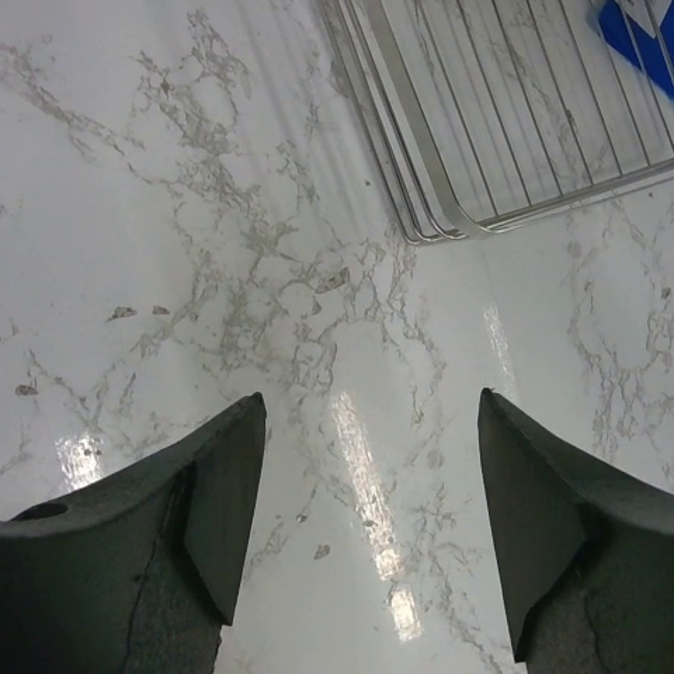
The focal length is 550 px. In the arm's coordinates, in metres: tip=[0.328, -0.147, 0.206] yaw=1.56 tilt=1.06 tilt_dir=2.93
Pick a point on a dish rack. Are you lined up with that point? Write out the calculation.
Dish rack: pixel (503, 115)
Where the gripper would land, going straight down: (268, 414)
Error right in the picture: about 0.169 m
Error up in the picture: about 0.220 m
Picture right, in the arm's axes = (cos(yaw), sin(yaw)) = (cos(1.56), sin(1.56)) = (0.011, 1.000)
Picture up, in the arm's axes = (-sin(yaw), cos(yaw)) = (-1.000, 0.011)
Move = error right * picture right + error up * picture up = 0.169 * (0.011, 1.000) + 0.220 * (-1.000, 0.011) = (-0.218, 0.171) m
Target = tip + move = (0.328, -0.147) + (-0.218, 0.171) = (0.110, 0.024) m
Distance to move = sqrt((-0.218)^2 + 0.171^2) = 0.277 m
Lined up (within 0.02 m)? 0.277 >= 0.02, so no
